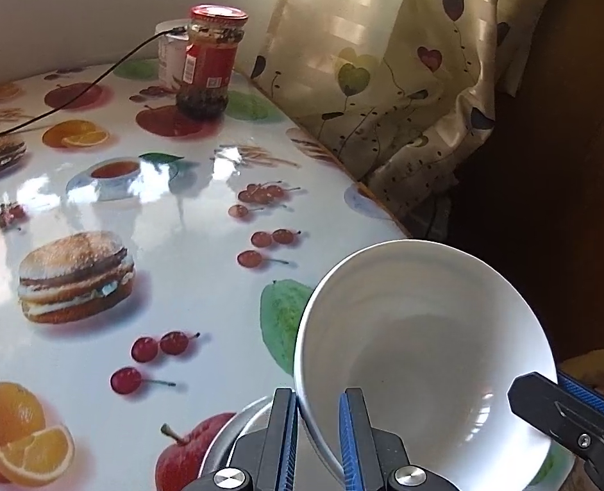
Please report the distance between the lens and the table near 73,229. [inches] 11.3 in
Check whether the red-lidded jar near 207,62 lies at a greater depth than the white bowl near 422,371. yes
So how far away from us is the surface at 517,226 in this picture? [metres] 0.899 m
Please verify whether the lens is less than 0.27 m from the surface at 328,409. yes
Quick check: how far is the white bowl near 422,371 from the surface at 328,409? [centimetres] 5.3 cm
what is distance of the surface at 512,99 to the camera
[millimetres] 846 mm
